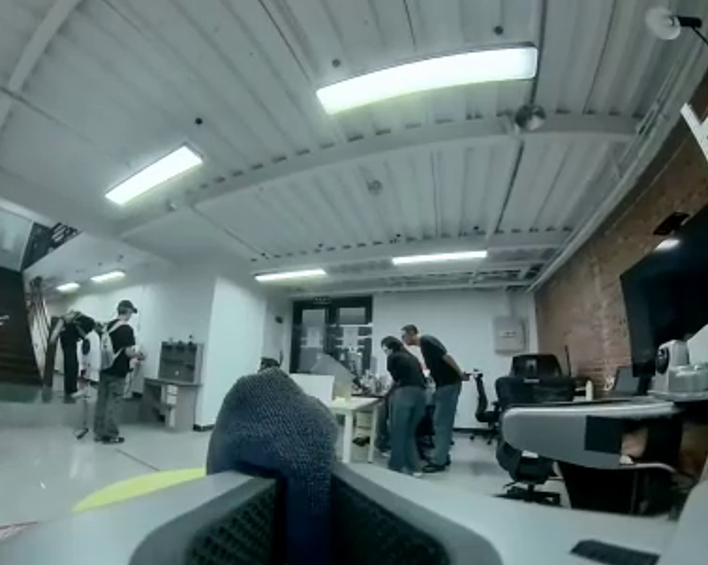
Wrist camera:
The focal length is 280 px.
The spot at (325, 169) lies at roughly 2.54 m from the camera.
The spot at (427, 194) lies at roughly 3.26 m from the camera.
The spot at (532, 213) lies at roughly 3.46 m from the camera.
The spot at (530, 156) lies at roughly 2.56 m from the camera.
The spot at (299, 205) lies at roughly 3.43 m from the camera.
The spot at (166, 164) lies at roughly 1.91 m from the camera.
